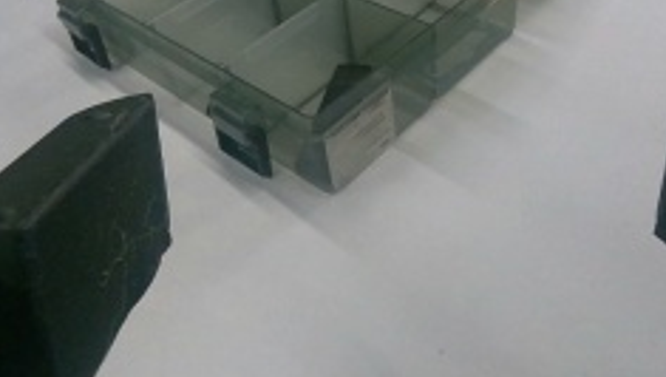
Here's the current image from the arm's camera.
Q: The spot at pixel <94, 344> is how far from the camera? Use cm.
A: 8.1 cm
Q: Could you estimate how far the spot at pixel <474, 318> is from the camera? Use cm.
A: 19.0 cm
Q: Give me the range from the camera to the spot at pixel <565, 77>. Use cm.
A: 25.4 cm
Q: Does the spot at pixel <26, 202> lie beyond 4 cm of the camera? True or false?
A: true
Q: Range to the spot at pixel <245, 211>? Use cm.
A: 23.3 cm
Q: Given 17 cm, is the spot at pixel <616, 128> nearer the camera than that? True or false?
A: false
